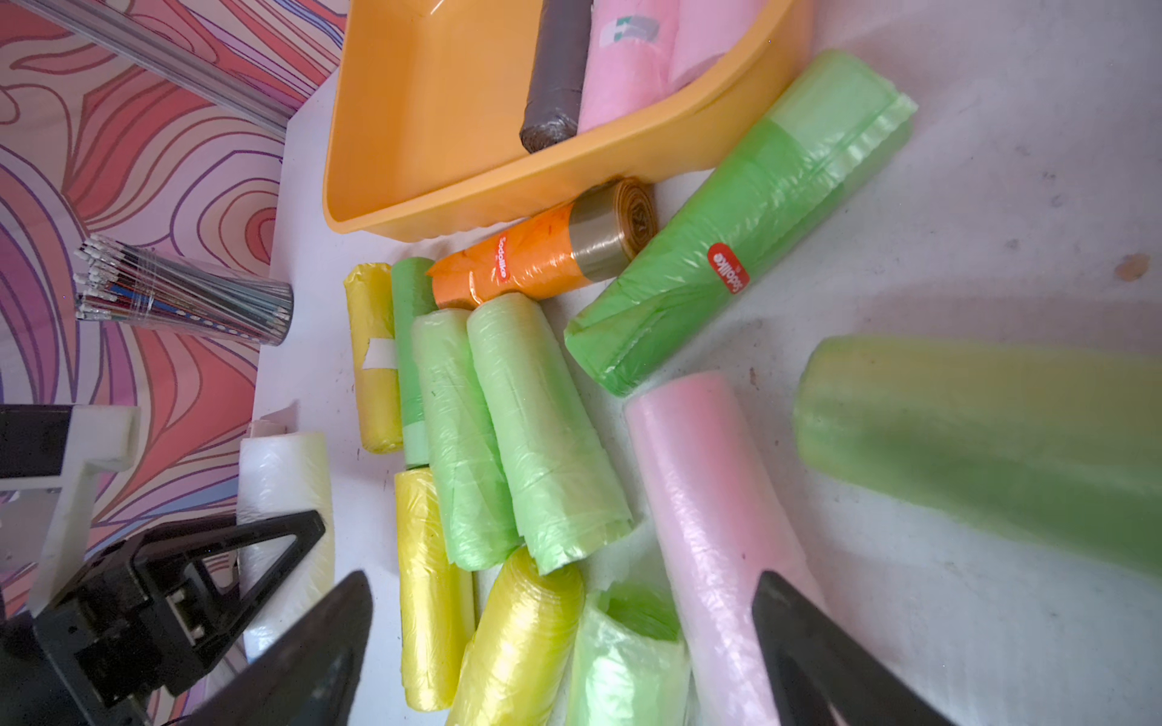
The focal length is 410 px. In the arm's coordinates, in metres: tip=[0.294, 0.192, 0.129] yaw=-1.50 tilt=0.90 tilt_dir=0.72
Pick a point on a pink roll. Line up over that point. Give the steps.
Pink roll: at (703, 503)
Where the gripper would land: (685, 543)
Gap right in the image: about 0.008 m
Gap up in the image: about 0.013 m
Image right, in the arm's axes = (cos(yaw), sin(yaw)) = (cos(-1.50), sin(-1.50)) = (0.071, -0.997)
Image up, in the arm's axes = (-sin(yaw), cos(yaw)) = (0.997, 0.071)
Move = gap right * image right + gap up * image up = 0.008 * (0.071, -0.997) + 0.013 * (0.997, 0.071) = (0.014, -0.007) m
New position = tip + move = (0.294, 0.192) + (0.014, -0.007) = (0.308, 0.185) m
Length of the move = sqrt(0.014^2 + (-0.007)^2) = 0.016 m
Lined up before the move (within 0.02 m)? 0.016 < 0.02, so yes
